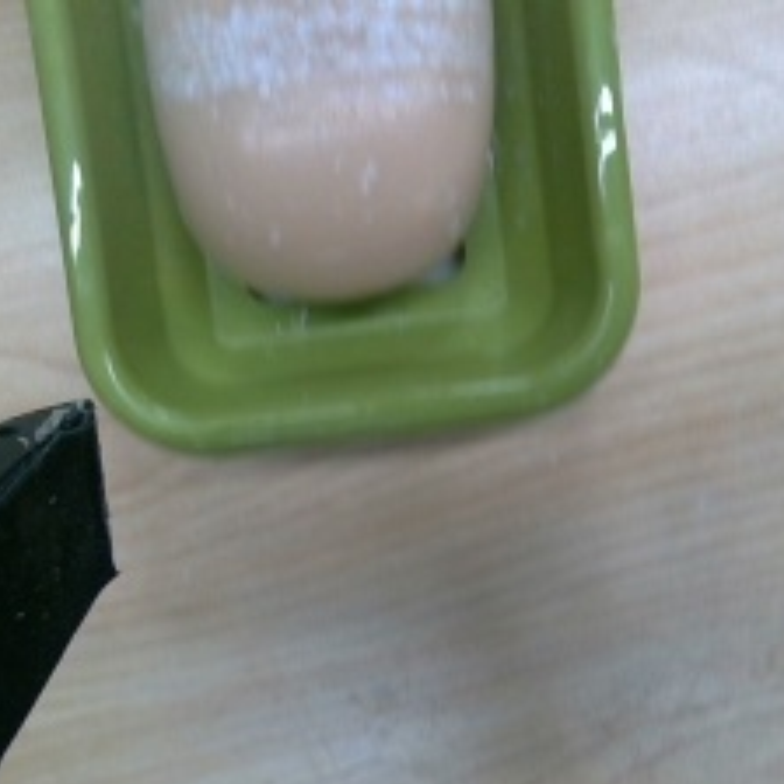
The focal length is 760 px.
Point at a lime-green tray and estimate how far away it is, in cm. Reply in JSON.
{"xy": [341, 376], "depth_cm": 14.2}
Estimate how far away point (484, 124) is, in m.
0.126
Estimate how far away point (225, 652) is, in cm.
16.6
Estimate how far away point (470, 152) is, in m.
0.125
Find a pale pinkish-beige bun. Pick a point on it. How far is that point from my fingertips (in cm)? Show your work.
Where the fingertips would meet: at (449, 434), depth ≈ 11.2 cm
Pale pinkish-beige bun: at (323, 159), depth ≈ 12.0 cm
Ahead = object depth − fingertip depth = 12.0 − 11.2 = 0.8 cm
Right of the fingertips ≈ -1.9 cm
Down from the fingertips ≈ -4.3 cm
Total distance = √(ahead² + right² + down²) = √(0.8² + (-1.9)² + (-4.3)²) = 4.8 cm
